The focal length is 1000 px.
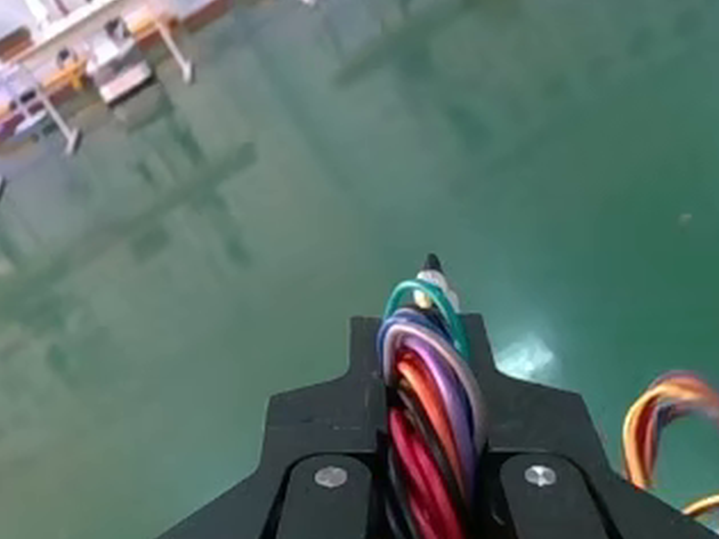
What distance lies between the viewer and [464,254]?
3.03m

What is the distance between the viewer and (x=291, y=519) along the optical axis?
4.40 inches

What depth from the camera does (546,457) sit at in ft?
0.42

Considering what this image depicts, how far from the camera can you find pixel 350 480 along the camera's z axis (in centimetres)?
12.1
